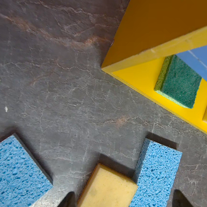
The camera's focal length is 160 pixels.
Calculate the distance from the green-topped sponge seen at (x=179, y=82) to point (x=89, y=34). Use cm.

14.6 centimetres

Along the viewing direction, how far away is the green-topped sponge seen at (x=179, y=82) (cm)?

23.6 centimetres

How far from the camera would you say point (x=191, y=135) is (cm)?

29.2 centimetres

